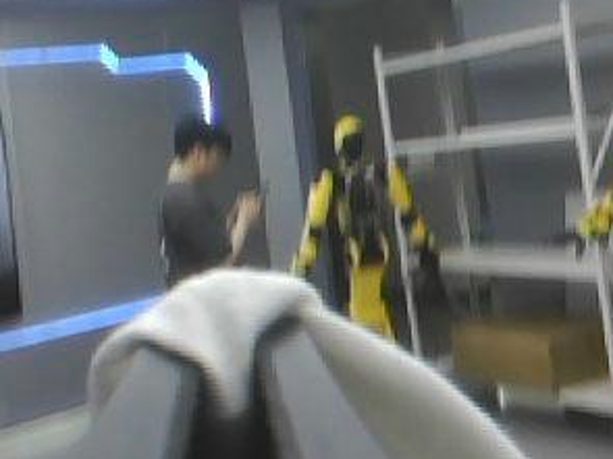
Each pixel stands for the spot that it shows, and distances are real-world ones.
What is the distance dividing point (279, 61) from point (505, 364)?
8.147ft

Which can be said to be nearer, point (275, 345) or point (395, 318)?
point (275, 345)

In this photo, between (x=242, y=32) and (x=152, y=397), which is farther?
(x=242, y=32)

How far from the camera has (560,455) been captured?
4.381 meters

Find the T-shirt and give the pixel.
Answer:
(408, 433)

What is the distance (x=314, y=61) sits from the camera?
252.22 inches

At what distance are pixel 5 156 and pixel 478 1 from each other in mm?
2648

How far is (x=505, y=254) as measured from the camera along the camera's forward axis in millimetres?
5005

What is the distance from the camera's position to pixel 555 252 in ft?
15.776

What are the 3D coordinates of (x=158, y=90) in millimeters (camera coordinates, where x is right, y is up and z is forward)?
(-846, 798, 5816)

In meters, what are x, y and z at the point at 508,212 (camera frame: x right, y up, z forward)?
(1.012, 0.091, 5.318)

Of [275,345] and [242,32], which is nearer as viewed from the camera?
[275,345]

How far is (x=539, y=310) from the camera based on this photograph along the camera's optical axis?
5098mm

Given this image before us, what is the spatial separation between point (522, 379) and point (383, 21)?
229.2 centimetres

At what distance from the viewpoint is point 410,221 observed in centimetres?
521.8

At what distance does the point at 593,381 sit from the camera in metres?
4.660

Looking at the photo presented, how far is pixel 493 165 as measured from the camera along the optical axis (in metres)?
5.383

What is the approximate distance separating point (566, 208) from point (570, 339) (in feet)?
2.339
